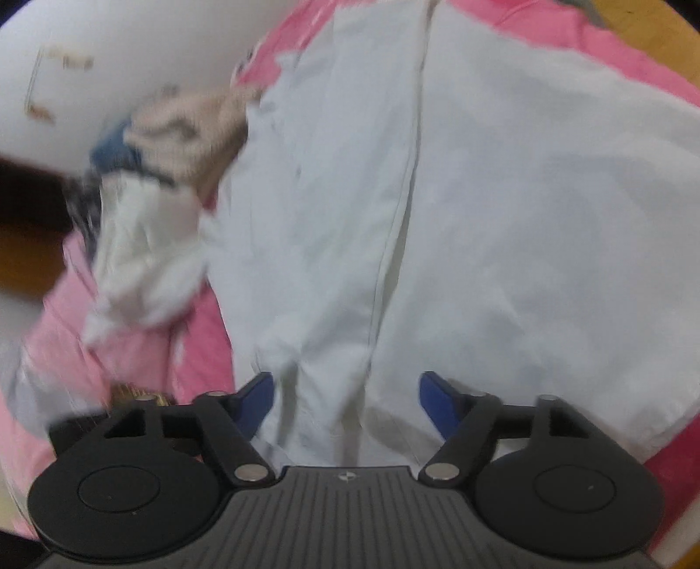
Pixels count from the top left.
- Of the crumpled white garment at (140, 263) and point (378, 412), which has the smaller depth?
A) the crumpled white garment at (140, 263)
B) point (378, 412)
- B)
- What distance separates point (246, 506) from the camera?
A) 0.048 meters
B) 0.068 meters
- A)
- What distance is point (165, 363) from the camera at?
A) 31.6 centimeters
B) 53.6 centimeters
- B)
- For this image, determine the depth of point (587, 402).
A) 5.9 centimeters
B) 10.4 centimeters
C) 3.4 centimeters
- B)
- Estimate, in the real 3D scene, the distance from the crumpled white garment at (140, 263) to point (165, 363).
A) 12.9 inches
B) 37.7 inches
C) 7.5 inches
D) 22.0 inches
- C)
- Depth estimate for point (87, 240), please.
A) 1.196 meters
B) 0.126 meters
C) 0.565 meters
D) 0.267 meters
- C)
